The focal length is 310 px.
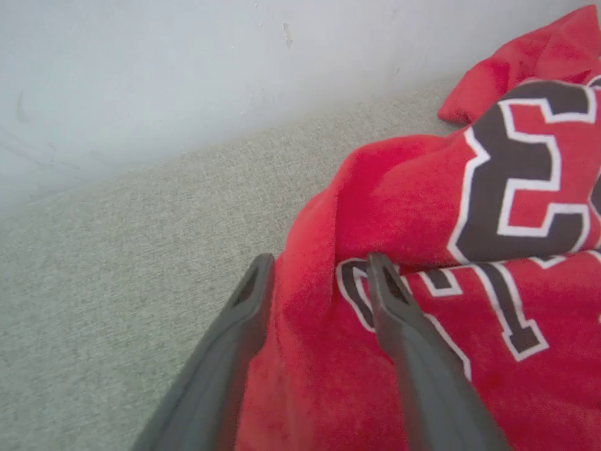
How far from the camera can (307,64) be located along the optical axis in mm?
284

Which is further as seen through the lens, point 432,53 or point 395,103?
point 432,53

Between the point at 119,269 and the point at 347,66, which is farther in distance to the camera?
the point at 347,66

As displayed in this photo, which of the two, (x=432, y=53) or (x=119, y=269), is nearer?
(x=119, y=269)

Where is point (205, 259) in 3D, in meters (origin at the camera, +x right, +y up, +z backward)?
(-0.046, -0.016, -0.156)

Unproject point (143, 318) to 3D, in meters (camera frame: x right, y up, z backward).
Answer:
(-0.067, -0.040, -0.140)

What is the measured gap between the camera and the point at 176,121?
0.304m

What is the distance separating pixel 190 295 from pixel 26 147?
262mm

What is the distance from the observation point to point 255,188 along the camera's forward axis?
18.1cm

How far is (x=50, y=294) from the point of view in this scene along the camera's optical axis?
157 millimetres

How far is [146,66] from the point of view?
25.4cm

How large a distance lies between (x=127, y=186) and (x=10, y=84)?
0.144m

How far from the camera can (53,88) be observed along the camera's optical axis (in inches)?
9.90

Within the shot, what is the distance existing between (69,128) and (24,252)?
15.1 centimetres

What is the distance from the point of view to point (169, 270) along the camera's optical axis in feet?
0.507

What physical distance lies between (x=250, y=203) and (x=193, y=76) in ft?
0.539

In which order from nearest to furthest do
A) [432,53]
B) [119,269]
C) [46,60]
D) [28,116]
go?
[119,269] < [46,60] < [28,116] < [432,53]

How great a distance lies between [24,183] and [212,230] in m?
0.276

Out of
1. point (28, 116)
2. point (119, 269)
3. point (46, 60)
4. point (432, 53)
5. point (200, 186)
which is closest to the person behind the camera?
point (119, 269)

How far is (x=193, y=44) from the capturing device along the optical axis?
248 mm

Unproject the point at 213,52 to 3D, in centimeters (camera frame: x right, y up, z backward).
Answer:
(-7.1, 14.3, -25.7)

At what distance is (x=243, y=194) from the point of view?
17.9 cm

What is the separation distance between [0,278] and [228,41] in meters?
0.218
